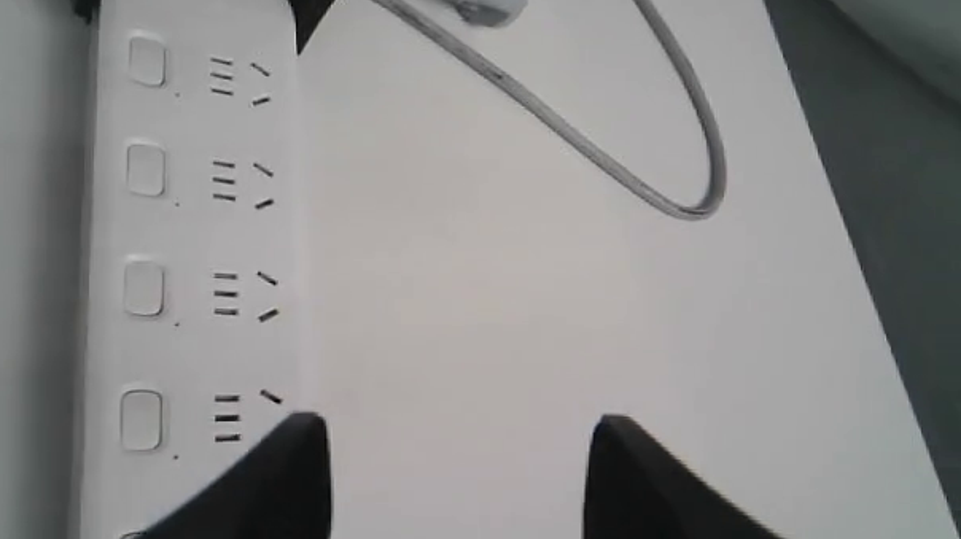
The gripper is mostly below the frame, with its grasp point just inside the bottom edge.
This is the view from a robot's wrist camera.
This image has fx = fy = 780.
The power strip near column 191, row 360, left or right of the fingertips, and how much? 0.083 metres to the left.
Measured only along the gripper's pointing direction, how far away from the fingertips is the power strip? Around 0.128 metres forward.
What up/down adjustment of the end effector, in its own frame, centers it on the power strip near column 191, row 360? Move the gripper 0.035 metres down.
